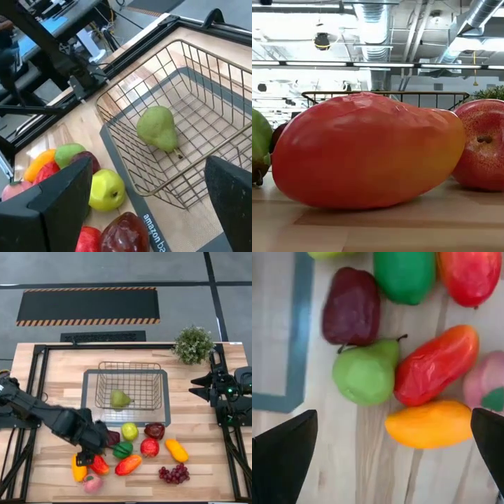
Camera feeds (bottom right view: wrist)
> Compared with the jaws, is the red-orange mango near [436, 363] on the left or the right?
right
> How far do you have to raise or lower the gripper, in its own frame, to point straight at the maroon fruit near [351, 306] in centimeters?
up: 4.7
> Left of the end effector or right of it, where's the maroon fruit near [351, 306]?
left
